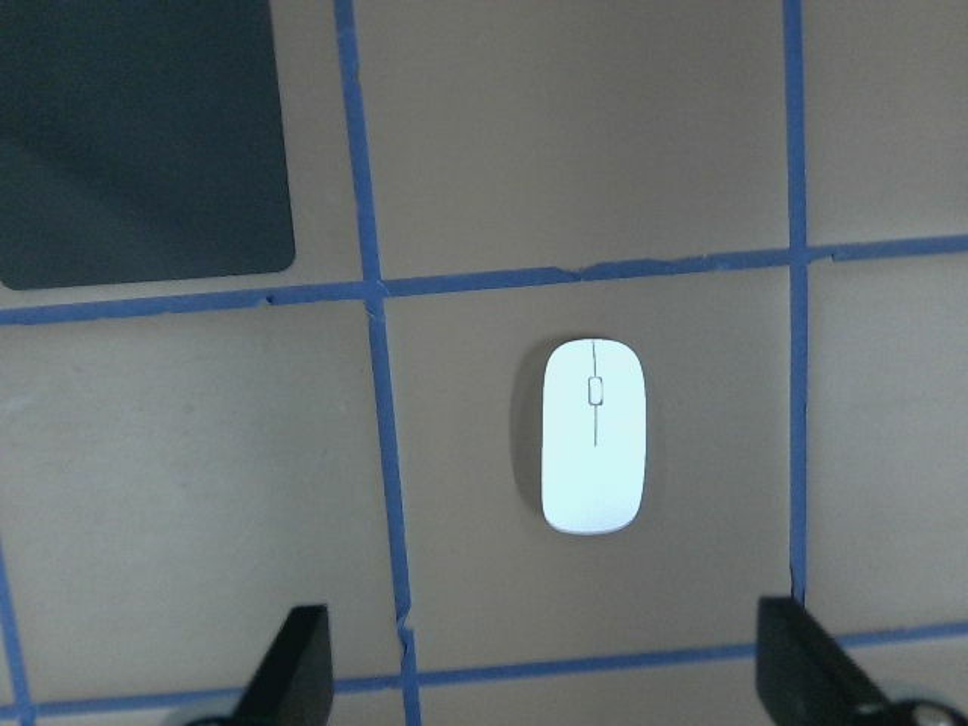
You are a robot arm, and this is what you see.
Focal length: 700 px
How much should the hand move in the plane normal to the approach direction to point right at the mouse seen at (593, 397), in centimeters? A rough figure will do. Tell me briefly.
Answer:
It needs 5cm right and 1cm up.
What forward distance along the approach axis separates the fingertips from the mouse seen at (593, 397), in centimeters? A rough figure will do. Tell me briefly.
Answer:
23cm from the fingertips.
